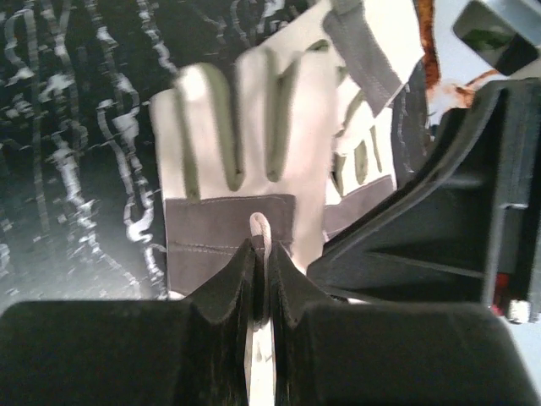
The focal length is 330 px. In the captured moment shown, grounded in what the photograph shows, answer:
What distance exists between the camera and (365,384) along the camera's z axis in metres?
0.029

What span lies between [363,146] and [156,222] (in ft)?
0.776

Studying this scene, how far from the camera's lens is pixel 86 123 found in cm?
22.5

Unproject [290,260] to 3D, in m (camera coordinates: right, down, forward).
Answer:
(0.009, 0.019, 0.115)

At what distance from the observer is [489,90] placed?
4.99 inches

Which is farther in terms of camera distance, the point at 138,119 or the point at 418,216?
the point at 138,119

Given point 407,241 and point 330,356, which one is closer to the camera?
point 330,356

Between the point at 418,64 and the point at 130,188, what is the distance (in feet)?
1.383

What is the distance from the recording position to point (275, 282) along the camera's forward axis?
9.6 centimetres

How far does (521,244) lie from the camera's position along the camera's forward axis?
0.134m

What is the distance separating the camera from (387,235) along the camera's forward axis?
0.157m

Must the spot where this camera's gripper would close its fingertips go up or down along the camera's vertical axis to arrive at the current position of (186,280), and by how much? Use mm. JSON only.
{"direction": "down", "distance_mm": 39}

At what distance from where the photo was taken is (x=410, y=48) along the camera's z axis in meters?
0.415

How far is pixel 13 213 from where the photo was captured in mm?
204

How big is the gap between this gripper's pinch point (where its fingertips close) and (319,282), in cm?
3.8

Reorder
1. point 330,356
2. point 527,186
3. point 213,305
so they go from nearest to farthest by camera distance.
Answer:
1. point 330,356
2. point 213,305
3. point 527,186

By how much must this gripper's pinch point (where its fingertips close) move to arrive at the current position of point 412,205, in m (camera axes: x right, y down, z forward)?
(0.068, -0.019, 0.001)

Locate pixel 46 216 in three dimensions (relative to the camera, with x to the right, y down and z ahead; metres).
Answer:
(-0.142, 0.007, 0.214)

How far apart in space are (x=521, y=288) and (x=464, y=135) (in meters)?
0.066

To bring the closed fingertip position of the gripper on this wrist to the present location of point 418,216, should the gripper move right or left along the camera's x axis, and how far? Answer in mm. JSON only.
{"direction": "right", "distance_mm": 72}

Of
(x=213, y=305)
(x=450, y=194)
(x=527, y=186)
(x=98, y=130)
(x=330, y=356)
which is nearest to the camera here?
(x=330, y=356)

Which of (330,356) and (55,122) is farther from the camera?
(55,122)

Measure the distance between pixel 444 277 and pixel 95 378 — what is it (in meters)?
0.153

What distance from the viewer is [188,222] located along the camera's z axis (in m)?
0.250

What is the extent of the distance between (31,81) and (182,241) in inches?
5.62

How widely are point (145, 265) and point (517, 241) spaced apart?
231mm

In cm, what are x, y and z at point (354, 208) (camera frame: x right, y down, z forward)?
(10.2, 0.3, 37.5)
